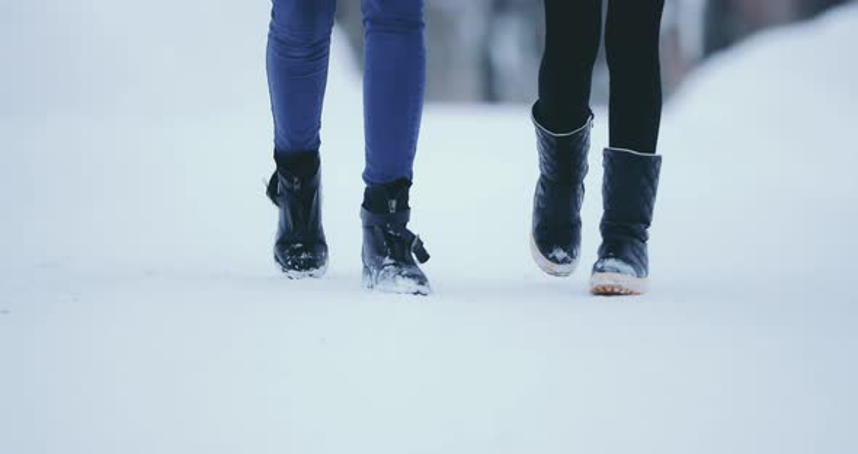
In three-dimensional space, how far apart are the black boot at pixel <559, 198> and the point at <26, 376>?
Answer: 1.19 m
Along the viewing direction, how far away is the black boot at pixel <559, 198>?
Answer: 3.29 m
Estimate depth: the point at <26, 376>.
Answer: 2.52 m
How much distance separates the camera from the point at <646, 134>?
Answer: 3.17 m
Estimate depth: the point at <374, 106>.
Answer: 3.07 m
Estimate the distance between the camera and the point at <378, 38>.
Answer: 3.04 m
